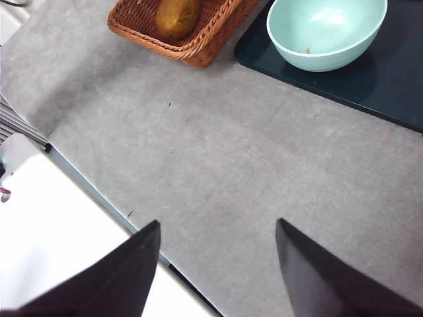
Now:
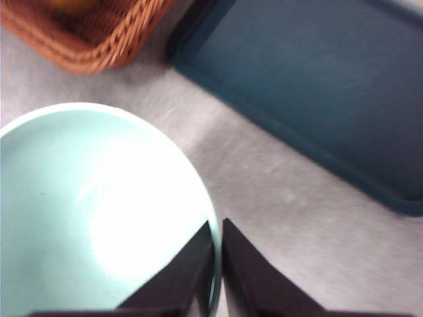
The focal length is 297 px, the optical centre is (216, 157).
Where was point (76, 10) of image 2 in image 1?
[178, 36]
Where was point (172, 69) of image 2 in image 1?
[238, 63]
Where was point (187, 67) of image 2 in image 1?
[248, 59]
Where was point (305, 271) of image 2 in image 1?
[345, 182]
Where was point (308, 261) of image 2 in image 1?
[347, 175]
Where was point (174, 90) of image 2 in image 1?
[240, 75]
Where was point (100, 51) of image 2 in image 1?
[193, 43]
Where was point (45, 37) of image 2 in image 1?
[161, 43]
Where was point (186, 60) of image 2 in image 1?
[248, 55]
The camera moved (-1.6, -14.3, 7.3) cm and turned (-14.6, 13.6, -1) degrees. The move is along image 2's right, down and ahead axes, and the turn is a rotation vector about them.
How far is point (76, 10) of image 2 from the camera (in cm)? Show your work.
Match in image 1: (178, 36)
Lens distortion: small
Without the rotation = (178, 36) rotated by (14.6, -13.6, 1) degrees = (93, -80)
Disparity in y = -80 - 10 = -90 px
Pixels from centre = -80 - 157 = -237 px
Depth = (focal length × move down - pixels from centre × move ahead) / disparity = (297 × (-14.3) - (-237) × 7.3) / (-90) = (-4247.1 - (-1730.1)) / (-90) = -2517 / (-90) = 28.0 cm
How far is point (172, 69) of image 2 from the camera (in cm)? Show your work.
Match in image 1: (238, 63)
Lens distortion: small
Without the rotation = (238, 63) rotated by (14.6, -13.6, 1) degrees = (168, -32)
Disparity in y = -32 - 69 = -101 px
Pixels from centre = -32 - 157 = -189 px
Depth = (focal length × move down - pixels from centre × move ahead) / disparity = (297 × (-14.3) - (-189) × 7.3) / (-101) = (-4247.1 - (-1379.7)) / (-101) = -2867.4 / (-101) = 28.4 cm
